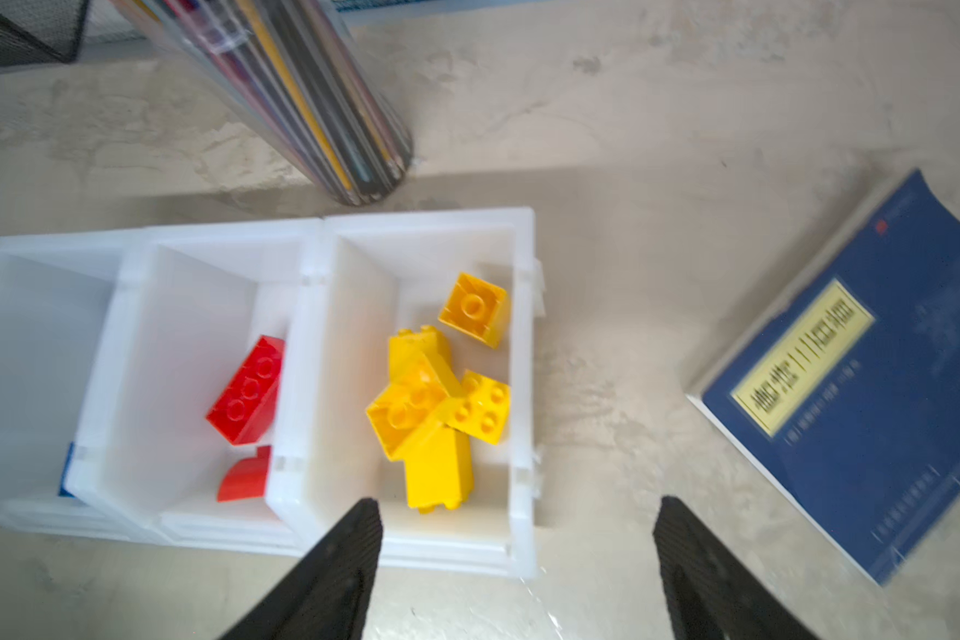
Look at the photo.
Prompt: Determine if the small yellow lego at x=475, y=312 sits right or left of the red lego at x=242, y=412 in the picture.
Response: Right

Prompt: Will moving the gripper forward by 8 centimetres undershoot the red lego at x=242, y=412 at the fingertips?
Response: Yep

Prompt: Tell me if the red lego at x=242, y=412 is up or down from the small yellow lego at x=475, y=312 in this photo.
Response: Down

